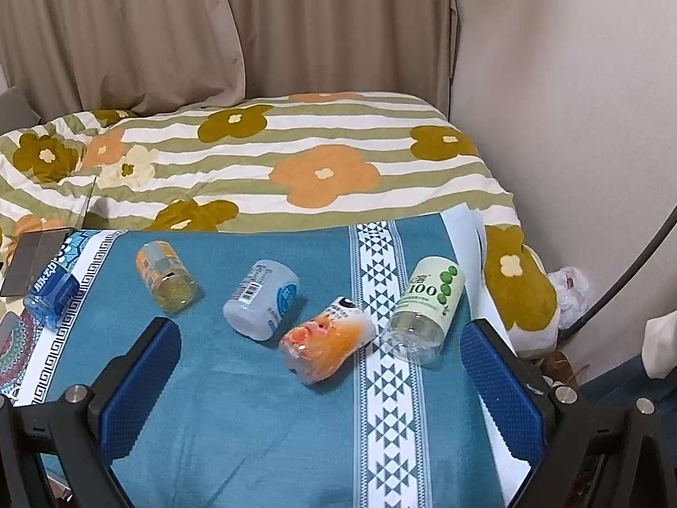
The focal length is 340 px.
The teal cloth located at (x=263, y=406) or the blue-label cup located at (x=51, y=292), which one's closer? teal cloth
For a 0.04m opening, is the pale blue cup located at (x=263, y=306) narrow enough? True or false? false
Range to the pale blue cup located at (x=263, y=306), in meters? 0.329
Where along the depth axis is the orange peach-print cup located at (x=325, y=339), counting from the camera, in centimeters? 29.6
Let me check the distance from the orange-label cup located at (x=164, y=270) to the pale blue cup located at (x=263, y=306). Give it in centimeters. 13.3
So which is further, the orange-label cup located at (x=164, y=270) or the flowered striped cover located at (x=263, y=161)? flowered striped cover
